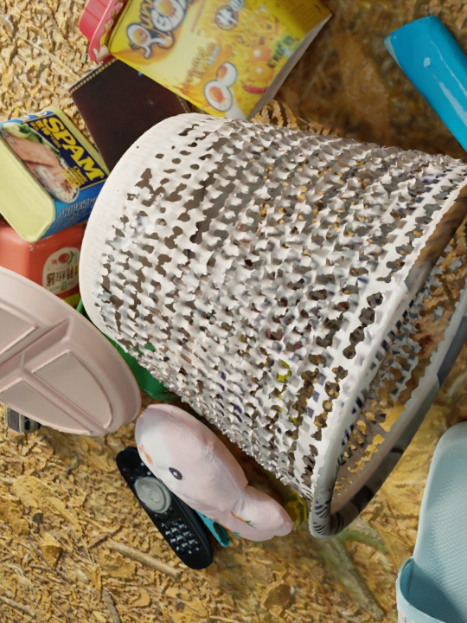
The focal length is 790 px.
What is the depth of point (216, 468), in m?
0.66
